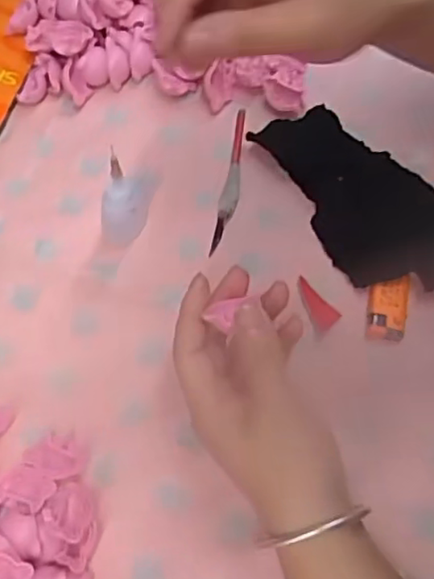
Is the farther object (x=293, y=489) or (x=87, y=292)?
(x=87, y=292)

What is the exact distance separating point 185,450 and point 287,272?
134 mm

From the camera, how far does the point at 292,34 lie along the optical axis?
27.0 cm

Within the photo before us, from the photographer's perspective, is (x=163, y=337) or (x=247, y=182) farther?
(x=247, y=182)

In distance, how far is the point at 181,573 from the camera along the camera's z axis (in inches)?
13.54

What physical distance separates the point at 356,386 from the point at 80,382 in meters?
0.17

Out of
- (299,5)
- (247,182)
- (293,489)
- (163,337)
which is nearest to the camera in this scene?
(299,5)

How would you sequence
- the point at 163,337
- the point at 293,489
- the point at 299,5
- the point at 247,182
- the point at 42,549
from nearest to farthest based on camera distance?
the point at 299,5 < the point at 293,489 < the point at 42,549 < the point at 163,337 < the point at 247,182

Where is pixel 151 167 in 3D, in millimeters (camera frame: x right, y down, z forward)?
(-49, -91, 446)

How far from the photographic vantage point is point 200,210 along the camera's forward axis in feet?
1.41

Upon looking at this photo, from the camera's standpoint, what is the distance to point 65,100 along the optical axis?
460 millimetres

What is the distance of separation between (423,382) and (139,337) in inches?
6.99

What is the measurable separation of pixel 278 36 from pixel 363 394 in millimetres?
211

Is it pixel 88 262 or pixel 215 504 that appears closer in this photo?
pixel 215 504

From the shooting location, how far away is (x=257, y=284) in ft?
1.33

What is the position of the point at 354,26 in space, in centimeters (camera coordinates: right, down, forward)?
(6.2, -11.9, 28.1)

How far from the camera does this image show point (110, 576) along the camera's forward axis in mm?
342

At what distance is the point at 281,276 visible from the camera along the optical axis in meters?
0.41

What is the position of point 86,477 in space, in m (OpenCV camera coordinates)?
(-0.078, 0.112, 0.354)

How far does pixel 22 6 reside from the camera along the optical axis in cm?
45.6

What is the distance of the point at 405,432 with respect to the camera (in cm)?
36.5

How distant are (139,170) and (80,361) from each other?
0.487ft

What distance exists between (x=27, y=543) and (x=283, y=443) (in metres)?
0.16
